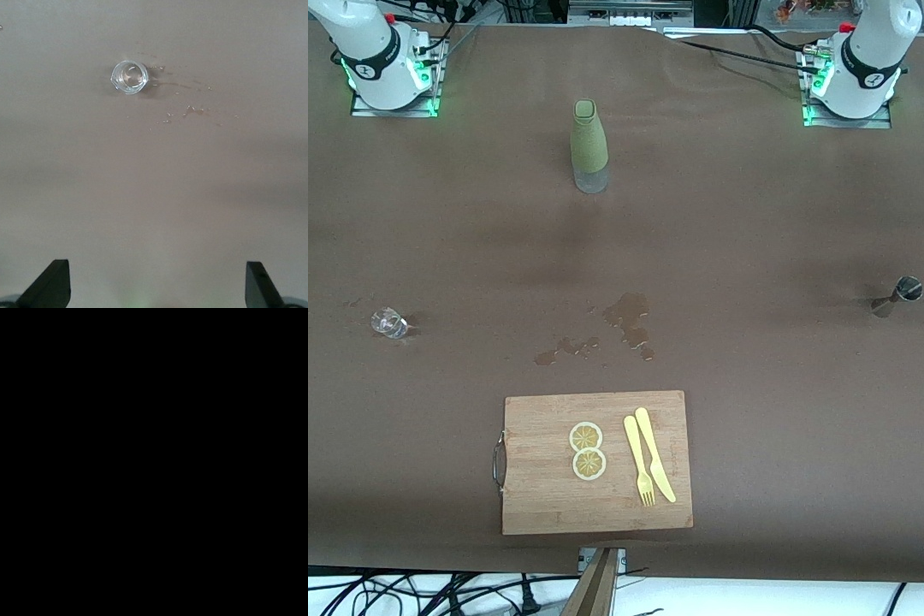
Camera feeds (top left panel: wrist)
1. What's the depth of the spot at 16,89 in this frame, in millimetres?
Looking through the camera, the spot at 16,89 is about 530 millimetres away.
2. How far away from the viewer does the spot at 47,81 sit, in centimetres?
The spot at 47,81 is at a depth of 52.1 centimetres.
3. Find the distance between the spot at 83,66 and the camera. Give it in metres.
The depth of the spot at 83,66 is 0.506 metres.
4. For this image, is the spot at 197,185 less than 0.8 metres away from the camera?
Yes
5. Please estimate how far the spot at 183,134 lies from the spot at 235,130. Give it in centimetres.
The actual distance between the spot at 183,134 and the spot at 235,130 is close to 8.9 centimetres.
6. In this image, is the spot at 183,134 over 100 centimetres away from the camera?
No
